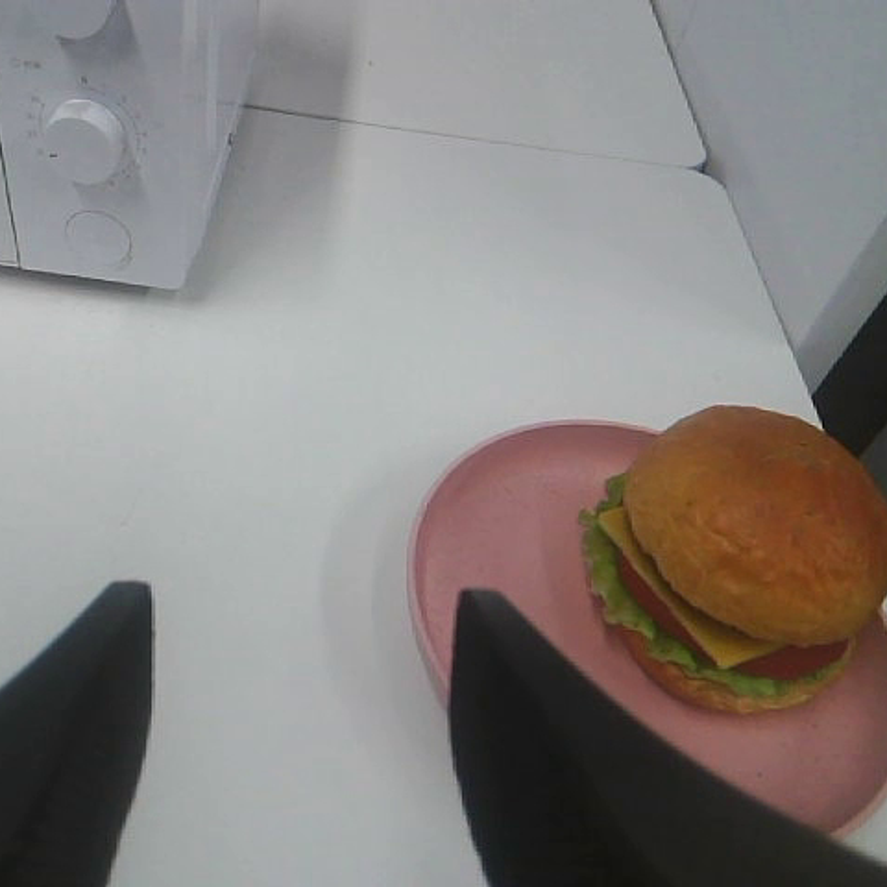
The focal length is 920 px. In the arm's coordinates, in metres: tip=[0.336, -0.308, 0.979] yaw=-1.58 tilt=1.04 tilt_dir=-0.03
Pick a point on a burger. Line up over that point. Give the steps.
Burger: pixel (741, 557)
Spot straight below the gripper: below the picture
Gap right in the picture ≈ 0.166 m
Gap up in the picture ≈ 0.116 m
Picture right, in the arm's axes = (cos(yaw), sin(yaw)) = (cos(-1.58), sin(-1.58)) = (-0.009, -1.000)
Picture up, in the arm's axes = (-sin(yaw), cos(yaw)) = (1.000, -0.009)
Move = gap right × picture right + gap up × picture up = 0.166 × (-0.009, -1.000) + 0.116 × (1.000, -0.009) = (0.115, -0.167) m
New position = tip + move = (0.336, -0.308) + (0.115, -0.167) = (0.451, -0.475) m
Distance to move = √(0.115² + (-0.167)²) = 0.203 m
Lined up before the move (within 0.02 m)? 0.203 ≥ 0.02, so no
